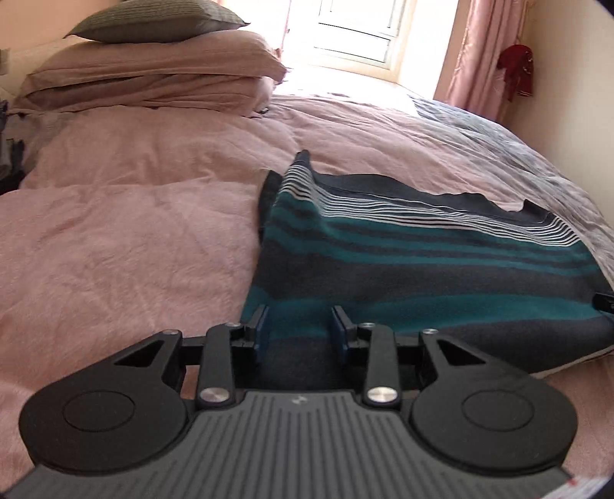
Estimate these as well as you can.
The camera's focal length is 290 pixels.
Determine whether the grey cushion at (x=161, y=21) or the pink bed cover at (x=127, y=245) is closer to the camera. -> the pink bed cover
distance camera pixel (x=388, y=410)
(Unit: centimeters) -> 5.6 centimetres
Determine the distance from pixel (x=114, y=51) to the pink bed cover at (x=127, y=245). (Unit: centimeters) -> 62.5 centimetres
